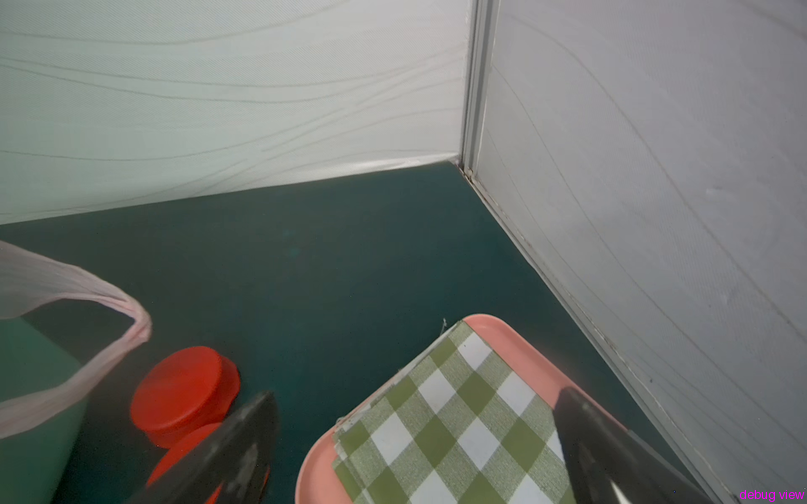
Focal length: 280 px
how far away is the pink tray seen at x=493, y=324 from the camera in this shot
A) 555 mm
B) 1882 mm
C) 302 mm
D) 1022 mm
C
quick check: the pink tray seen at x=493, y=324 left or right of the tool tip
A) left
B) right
B
